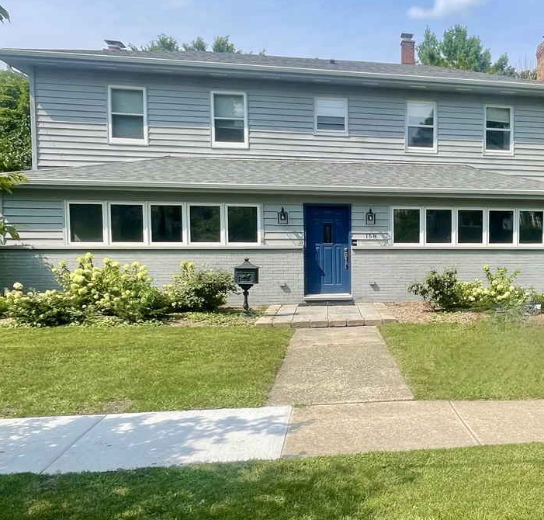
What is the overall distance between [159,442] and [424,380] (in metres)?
3.04

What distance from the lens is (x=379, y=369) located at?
592 cm

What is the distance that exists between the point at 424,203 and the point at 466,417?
7531 mm

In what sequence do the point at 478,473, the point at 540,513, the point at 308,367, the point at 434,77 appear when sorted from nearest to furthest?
the point at 540,513, the point at 478,473, the point at 308,367, the point at 434,77

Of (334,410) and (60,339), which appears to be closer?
(334,410)

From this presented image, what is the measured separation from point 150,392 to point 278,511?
2864 mm

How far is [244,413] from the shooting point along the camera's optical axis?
468 centimetres

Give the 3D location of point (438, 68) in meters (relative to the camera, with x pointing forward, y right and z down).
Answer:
(13.79, 5.43, -6.25)

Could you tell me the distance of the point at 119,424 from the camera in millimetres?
4612

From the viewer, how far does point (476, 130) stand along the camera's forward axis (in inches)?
479

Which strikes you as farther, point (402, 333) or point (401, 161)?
point (401, 161)

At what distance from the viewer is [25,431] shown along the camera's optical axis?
4.57 m

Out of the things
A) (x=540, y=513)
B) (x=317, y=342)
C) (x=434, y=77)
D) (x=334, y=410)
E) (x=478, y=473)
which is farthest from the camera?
(x=434, y=77)

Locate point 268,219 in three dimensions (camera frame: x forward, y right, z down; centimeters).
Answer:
(1097, -4, -100)

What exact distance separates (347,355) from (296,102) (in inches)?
310

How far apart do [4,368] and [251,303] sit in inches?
211

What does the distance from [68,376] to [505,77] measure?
1442cm

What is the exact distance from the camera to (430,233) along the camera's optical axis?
434 inches

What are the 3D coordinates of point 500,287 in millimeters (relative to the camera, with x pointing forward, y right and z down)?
(9433, 5094, 617)

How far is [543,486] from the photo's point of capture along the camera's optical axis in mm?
2890

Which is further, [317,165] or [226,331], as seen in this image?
[317,165]

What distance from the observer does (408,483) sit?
3096 mm

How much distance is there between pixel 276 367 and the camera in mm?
6184
